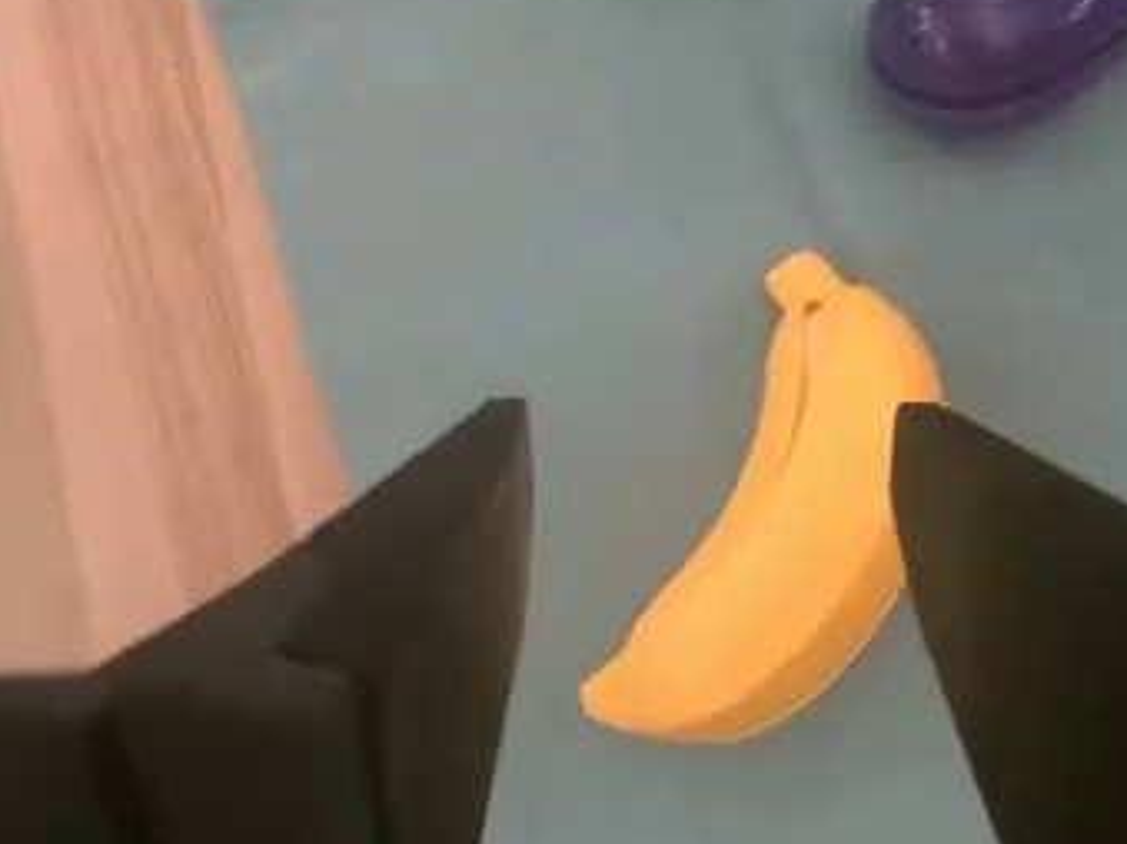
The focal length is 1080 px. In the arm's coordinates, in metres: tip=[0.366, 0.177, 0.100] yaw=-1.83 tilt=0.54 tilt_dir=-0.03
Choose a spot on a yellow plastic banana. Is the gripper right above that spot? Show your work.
Yellow plastic banana: at (759, 556)
Where the gripper would land: (751, 462)
Offset right in the picture ~ 0.001 m
Offset up in the picture ~ -0.015 m
Picture right, in the arm's axes = (cos(yaw), sin(yaw)) = (cos(-1.83), sin(-1.83)) = (-0.256, -0.967)
Picture up, in the arm's axes = (-sin(yaw), cos(yaw)) = (0.967, -0.256)
Move = offset right * picture right + offset up * picture up = 0.001 * (-0.256, -0.967) + (-0.015) * (0.967, -0.256) = (-0.015, 0.003) m
Goal = tip + move = (0.366, 0.177) + (-0.015, 0.003) = (0.351, 0.180) m
Length of the move = sqrt((-0.015)**2 + 0.003**2) = 0.015 m
Lined up (within 0.02 m)? 0.015 < 0.02, so yes
